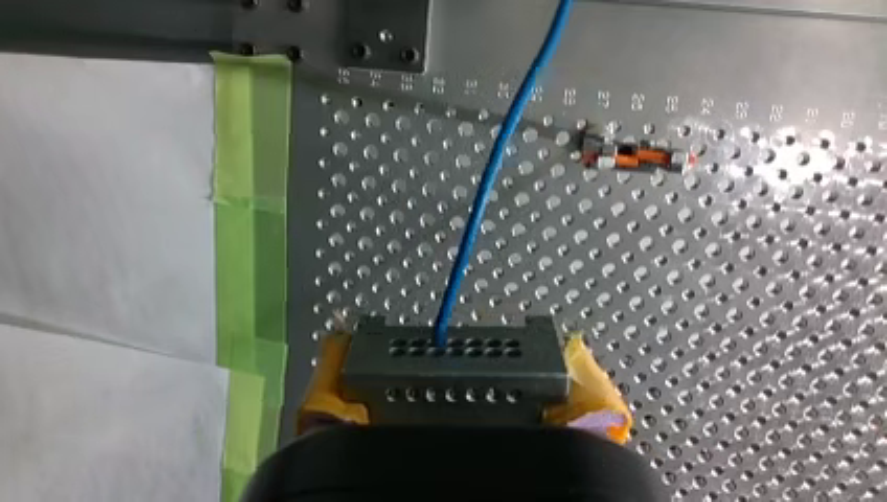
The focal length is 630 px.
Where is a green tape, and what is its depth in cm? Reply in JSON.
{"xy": [254, 78], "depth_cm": 40.2}
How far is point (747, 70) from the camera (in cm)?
36.6
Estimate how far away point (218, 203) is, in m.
0.425
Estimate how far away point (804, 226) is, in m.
0.382
